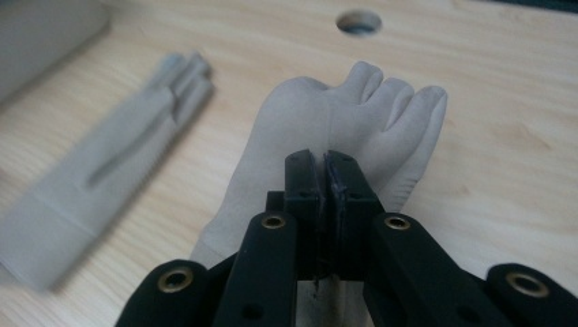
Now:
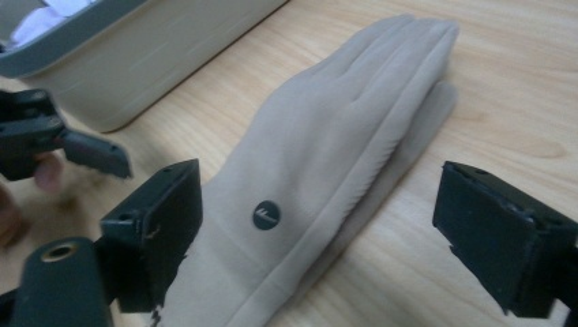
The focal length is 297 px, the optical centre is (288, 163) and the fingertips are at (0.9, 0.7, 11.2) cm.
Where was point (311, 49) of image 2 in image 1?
[121, 72]
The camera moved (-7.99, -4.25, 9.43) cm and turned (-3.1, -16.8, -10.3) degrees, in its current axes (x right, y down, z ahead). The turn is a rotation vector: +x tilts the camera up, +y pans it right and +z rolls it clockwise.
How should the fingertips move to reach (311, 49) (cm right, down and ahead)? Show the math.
Same point in image 1: (121, 72)
Lens distortion: small
Without the rotation = (121, 72) rotated by (3.1, 16.8, 10.3) degrees = (237, 46)
Shift in x = 237 - 311 = -74 px
Pixels from centre = 237 - 288 = -51 px
Depth = (focal length × move right - pixels from centre × move ahead) / shift = (297 × (-7.99) - (-51) × 9.43) / (-74) = (-2373.03 - (-480.93)) / (-74) = -1892.1 / (-74) = 25.6 cm
Right of the camera = (x - centre x) × depth / focal length = (311 - 288) × 25.6 / 297 = 2.0 cm
Down from the camera = (y - centre y) × depth / focal length = (49 - 163) × 25.6 / 297 = -9.8 cm
From the fingertips = (right, down, depth) - fingertips = (2.0, -9.8, 25.6) - (0.9, 0.7, 11.2) = (1.1, -10.5, 14.4) cm
Would closing now pinch that exact spot? no
